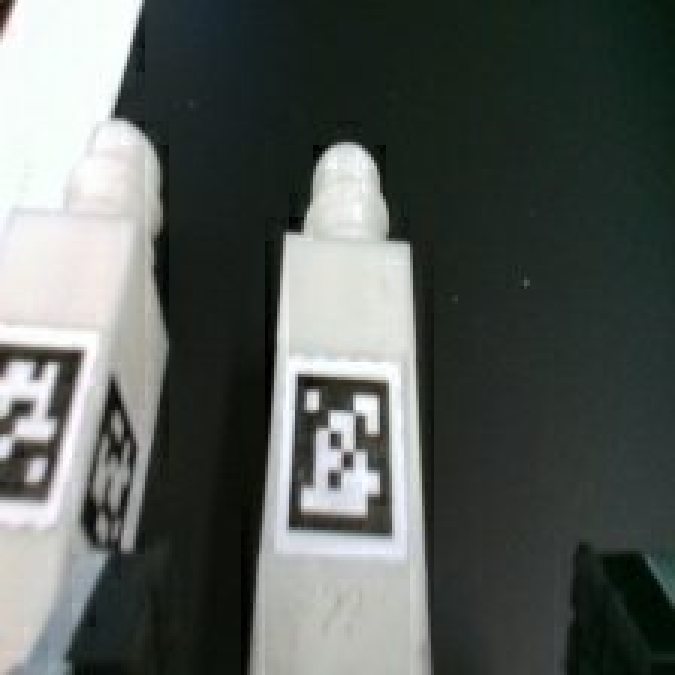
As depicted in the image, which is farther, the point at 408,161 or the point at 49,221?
the point at 408,161

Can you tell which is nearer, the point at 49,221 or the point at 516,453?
the point at 49,221

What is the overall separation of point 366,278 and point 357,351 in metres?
0.012

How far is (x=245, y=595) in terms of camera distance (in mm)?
113

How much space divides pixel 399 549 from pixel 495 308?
7.6cm

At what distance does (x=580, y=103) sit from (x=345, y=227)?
110 mm

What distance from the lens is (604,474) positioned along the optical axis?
5.06 inches

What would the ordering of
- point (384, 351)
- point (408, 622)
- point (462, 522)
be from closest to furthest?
point (408, 622) < point (384, 351) < point (462, 522)

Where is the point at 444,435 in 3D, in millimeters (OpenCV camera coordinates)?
(28, 16, 130)

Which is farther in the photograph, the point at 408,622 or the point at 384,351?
the point at 384,351

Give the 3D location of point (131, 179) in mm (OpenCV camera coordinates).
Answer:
(-55, -22, 125)

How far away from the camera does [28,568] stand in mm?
82

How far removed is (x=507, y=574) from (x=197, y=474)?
0.079 m

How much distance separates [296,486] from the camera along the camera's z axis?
0.287ft

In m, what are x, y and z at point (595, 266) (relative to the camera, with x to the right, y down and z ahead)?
(0.081, -0.012, 0.153)

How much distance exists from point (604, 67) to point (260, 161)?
0.134 m

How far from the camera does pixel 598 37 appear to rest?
0.191 meters

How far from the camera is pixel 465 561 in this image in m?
0.118

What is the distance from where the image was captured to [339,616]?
3.12 inches

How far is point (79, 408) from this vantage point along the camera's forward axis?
3.66 inches

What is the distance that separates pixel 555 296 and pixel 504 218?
0.072 feet

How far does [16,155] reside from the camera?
0.156 m

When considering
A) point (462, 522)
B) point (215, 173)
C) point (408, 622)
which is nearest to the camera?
point (408, 622)
